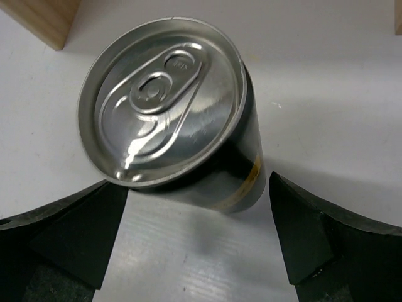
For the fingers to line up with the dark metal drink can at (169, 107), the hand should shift 0.2 inches left.
